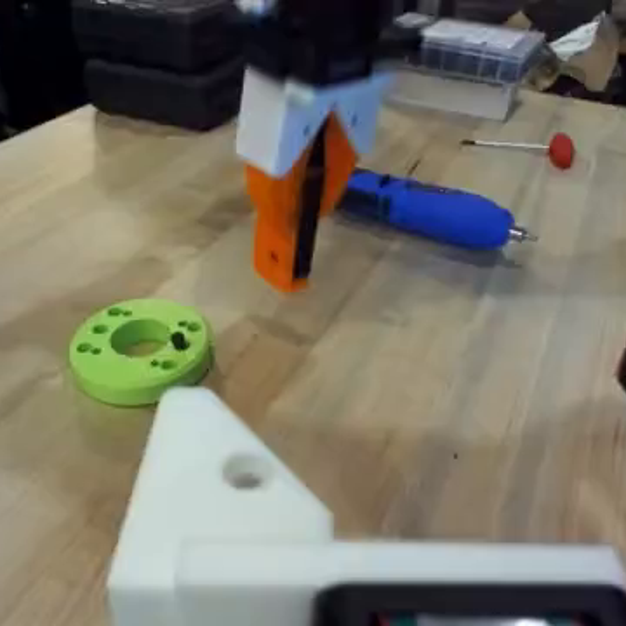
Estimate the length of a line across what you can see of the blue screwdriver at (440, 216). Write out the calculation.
Real size ≈ 4.4 cm
Endpoints: (434, 238), (448, 188)
Size in the image = √((448 − 434)² + (238 − 188)²) = 52 px
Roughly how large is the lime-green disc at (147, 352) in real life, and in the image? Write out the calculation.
Real size ≈ 8.7 cm
Endpoints: (70, 352), (211, 352)
Size in the image = 211 − 70 = 141 px
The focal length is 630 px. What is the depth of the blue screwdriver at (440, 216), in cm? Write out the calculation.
Depth = focal length × real size / size in the image = 630 × 4.4 / 52 = 53.3 cm
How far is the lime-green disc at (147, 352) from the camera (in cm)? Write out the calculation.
Depth = focal length × real size / size in the image = 630 × 8.7 / 141 = 38.9 cm
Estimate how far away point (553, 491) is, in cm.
35.1
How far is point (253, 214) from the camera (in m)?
0.587
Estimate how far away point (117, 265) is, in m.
0.510
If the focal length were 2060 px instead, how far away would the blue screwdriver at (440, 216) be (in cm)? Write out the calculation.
Depth = focal length × real size / size in the image = 2060 × 4.4 / 52 = 174.3 cm
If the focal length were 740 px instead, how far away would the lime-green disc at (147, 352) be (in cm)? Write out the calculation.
Depth = focal length × real size / size in the image = 740 × 8.7 / 141 = 45.7 cm
